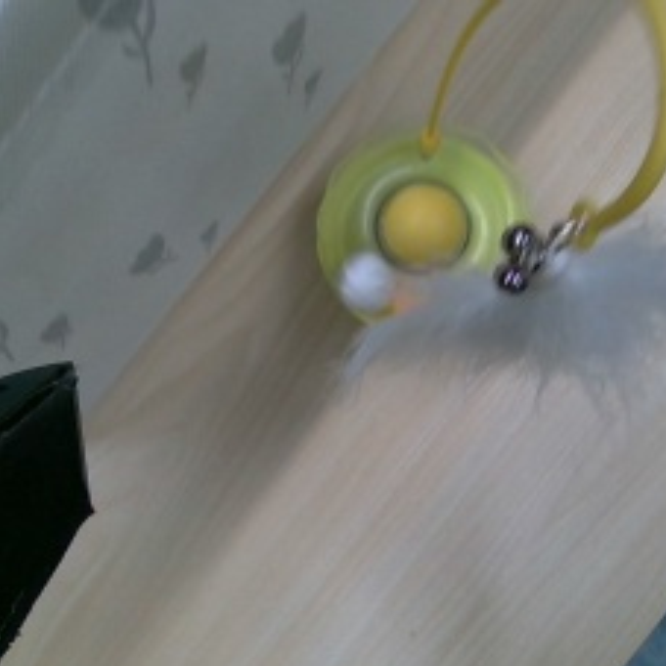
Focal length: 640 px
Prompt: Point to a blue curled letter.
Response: I can't find the blue curled letter in this picture.

